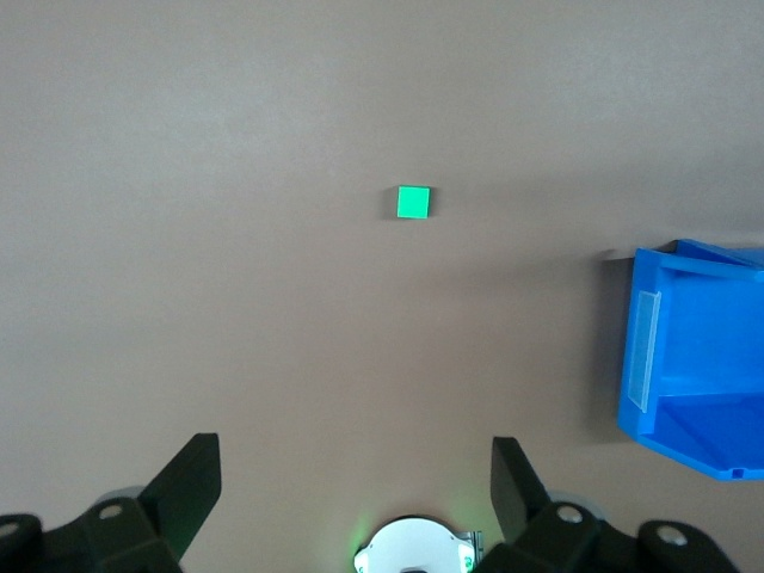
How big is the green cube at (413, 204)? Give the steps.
Actual size ≈ 3.7 cm
Edges: (413, 186), (413, 217)
Size in the image = 217 − 186 = 31 px
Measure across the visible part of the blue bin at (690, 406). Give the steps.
Actual size ≈ 27.5 cm
Edges: (691, 240), (691, 466)
Size in the image = 466 − 240 = 226 px
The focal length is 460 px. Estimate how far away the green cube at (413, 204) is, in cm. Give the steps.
Depth = focal length × actual size ÷ size in the image = 460 × 3.7 ÷ 31 = 54.9 cm
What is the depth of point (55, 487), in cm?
69.1
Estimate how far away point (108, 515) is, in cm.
10.4
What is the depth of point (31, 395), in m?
0.654
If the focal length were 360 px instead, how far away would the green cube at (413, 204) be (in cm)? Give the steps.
Depth = focal length × actual size ÷ size in the image = 360 × 3.7 ÷ 31 = 43.0 cm
